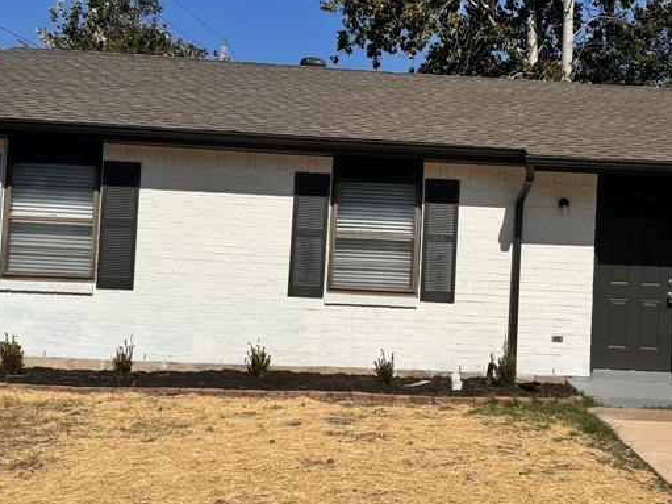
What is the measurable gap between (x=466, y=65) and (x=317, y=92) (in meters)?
13.0

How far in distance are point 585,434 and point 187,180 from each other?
229 inches

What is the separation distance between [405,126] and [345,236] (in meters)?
1.65

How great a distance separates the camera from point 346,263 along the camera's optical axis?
9.97 m

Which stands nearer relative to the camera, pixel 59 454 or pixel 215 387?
pixel 59 454

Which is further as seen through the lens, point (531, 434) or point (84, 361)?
point (84, 361)

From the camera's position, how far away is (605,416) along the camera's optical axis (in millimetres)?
7796

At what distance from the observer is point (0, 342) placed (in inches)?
393

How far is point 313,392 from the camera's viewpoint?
29.3ft

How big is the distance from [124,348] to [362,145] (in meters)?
3.84

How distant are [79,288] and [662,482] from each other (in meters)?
7.35

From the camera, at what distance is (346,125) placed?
10.1 meters

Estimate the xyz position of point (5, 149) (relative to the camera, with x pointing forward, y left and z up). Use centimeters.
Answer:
(1026, 397, 128)

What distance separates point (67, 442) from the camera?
6956 millimetres

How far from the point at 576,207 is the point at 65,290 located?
6.45 metres

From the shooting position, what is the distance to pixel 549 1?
2406 cm

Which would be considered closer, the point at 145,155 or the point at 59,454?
the point at 59,454

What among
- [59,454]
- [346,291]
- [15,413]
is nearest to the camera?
[59,454]

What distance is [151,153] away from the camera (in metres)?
10.1

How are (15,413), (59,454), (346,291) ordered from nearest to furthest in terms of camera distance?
(59,454) → (15,413) → (346,291)

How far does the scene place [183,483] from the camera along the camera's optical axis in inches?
227

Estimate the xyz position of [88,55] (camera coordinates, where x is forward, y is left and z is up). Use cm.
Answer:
(1382, 410, 334)

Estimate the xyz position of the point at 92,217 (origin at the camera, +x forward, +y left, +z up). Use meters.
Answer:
(10.25, 2.96, 0.45)
